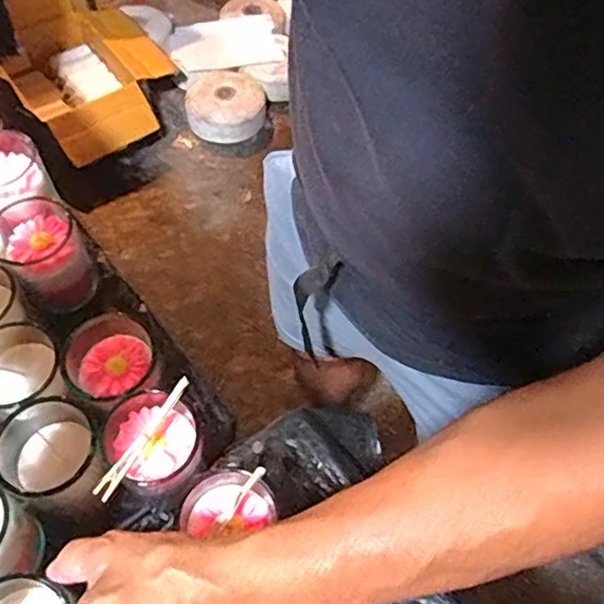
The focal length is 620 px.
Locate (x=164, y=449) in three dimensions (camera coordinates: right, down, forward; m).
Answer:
(-0.102, 0.109, 0.458)

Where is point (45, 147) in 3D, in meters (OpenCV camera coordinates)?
(-0.601, -0.362, 1.444)

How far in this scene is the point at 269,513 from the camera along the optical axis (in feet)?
1.43

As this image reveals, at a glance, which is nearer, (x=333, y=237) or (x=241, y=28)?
(x=333, y=237)

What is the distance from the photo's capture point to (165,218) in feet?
4.97

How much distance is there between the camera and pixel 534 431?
323 mm

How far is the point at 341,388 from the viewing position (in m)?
1.01

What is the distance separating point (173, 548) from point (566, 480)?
0.21 meters

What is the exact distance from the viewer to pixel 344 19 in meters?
0.30

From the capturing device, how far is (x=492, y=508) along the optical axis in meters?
0.31

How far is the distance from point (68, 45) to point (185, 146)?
0.42m

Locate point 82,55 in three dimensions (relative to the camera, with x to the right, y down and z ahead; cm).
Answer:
(-58.7, -65.8, 164.4)

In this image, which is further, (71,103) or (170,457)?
(71,103)

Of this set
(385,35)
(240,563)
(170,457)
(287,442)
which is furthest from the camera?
(287,442)

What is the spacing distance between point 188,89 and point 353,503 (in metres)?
1.49

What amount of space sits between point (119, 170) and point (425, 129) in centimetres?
140.0

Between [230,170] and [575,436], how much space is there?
4.508 ft

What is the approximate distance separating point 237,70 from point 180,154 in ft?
0.93

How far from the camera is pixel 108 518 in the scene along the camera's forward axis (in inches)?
19.66

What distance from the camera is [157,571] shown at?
1.099 feet

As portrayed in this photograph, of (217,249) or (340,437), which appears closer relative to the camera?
(340,437)

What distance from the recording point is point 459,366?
0.52m

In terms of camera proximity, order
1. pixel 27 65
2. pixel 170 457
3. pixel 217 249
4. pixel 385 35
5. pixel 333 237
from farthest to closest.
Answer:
1. pixel 27 65
2. pixel 217 249
3. pixel 170 457
4. pixel 333 237
5. pixel 385 35
